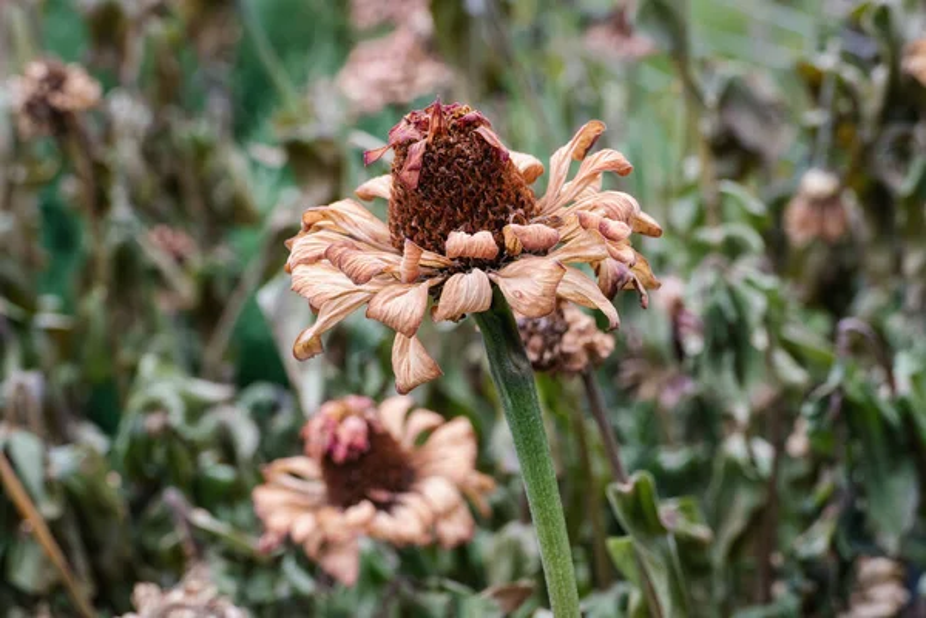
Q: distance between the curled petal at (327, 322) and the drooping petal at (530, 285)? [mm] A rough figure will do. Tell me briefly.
Approximately 35 mm.
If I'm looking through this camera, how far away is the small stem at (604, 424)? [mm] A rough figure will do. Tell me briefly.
I'd say 354 mm.
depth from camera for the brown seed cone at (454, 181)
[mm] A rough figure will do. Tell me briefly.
295 mm from the camera.
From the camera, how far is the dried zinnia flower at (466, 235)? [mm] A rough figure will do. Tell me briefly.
Roughly 280 mm from the viewpoint.
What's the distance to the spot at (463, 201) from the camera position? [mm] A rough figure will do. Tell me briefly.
295 mm.
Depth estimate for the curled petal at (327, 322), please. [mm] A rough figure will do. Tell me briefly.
285 mm or so.
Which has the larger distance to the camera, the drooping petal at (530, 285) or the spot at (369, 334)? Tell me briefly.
That would be the spot at (369, 334).
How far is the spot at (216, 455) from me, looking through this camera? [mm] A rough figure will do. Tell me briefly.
That's 468 mm.
